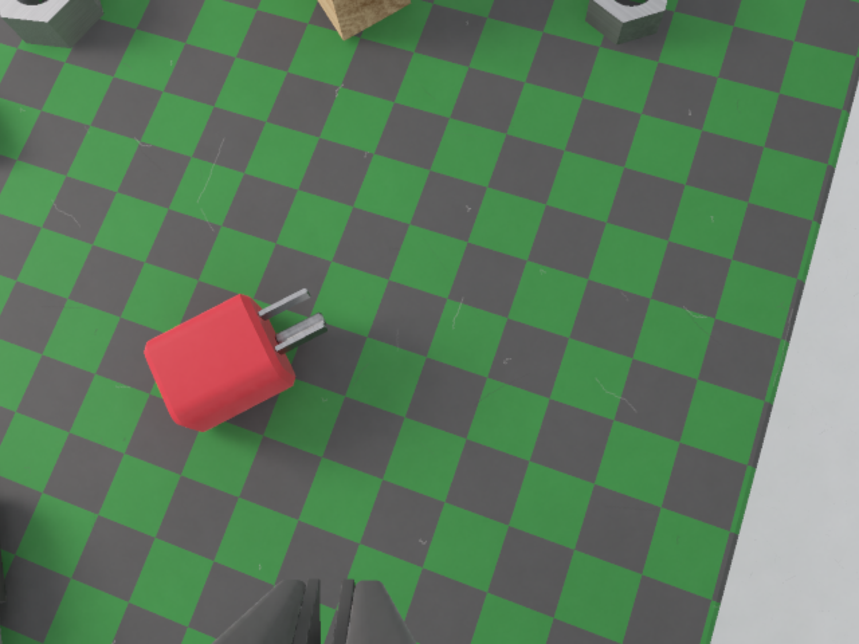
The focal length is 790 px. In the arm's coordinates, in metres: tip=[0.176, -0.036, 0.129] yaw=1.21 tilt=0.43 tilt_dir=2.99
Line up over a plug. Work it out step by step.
Plug: pixel (227, 360)
Where the gripper would land: (410, 569)
Gap right in the image ≈ -0.054 m
Gap up in the image ≈ 0.062 m
Image right, in the arm's axes = (cos(yaw), sin(yaw)) = (cos(1.21), sin(1.21)) = (0.353, 0.936)
Image up, in the arm's axes = (-sin(yaw), cos(yaw)) = (-0.936, 0.353)
Move = gap right × image right + gap up × image up = -0.054 × (0.353, 0.936) + 0.062 × (-0.936, 0.353) = (-0.077, -0.029) m
Goal = tip + move = (0.176, -0.036) + (-0.077, -0.029) = (0.099, -0.065) m
Distance to move = √((-0.077)² + (-0.029)²) = 0.082 m
Lined up before moving (within 0.02 m)? 0.082 ≥ 0.02, so no
